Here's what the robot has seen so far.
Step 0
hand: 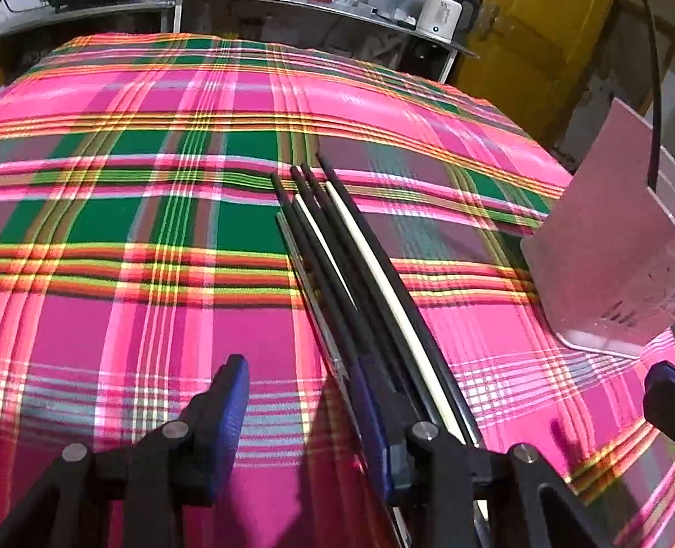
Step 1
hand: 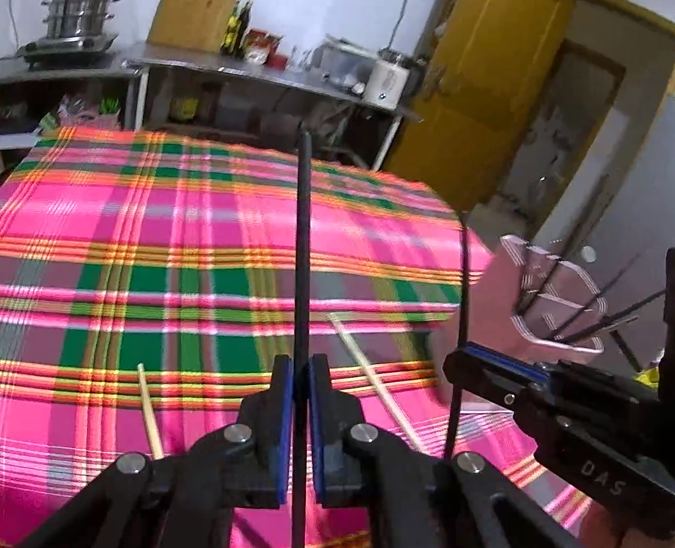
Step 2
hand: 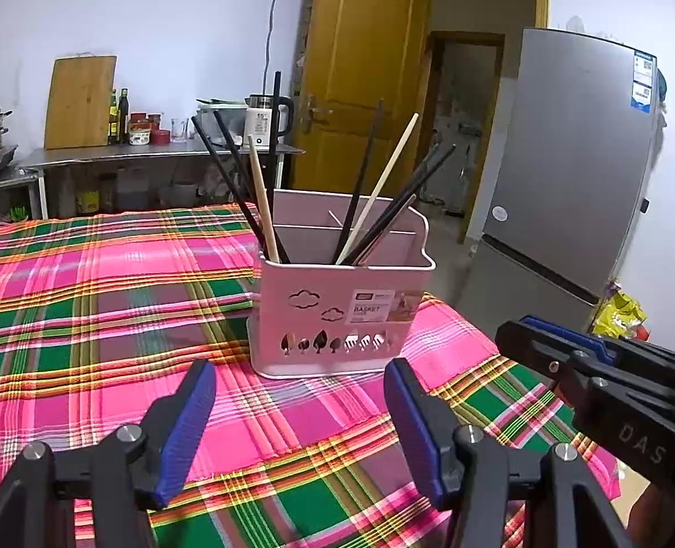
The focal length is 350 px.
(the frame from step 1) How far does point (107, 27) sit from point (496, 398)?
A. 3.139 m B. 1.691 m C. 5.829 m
B
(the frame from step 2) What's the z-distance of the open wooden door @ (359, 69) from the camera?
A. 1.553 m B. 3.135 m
A
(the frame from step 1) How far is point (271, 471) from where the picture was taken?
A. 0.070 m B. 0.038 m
A
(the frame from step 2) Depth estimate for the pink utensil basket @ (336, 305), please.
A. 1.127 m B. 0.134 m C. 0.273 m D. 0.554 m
C
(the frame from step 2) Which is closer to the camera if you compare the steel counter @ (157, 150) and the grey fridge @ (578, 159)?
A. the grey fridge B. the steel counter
A
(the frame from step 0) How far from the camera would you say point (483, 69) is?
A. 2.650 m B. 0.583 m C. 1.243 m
C
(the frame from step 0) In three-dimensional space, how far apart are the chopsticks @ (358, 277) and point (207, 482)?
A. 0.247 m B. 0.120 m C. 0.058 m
B
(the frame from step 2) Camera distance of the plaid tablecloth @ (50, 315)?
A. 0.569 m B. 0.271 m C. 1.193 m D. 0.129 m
B
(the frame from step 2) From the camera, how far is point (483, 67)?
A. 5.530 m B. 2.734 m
B
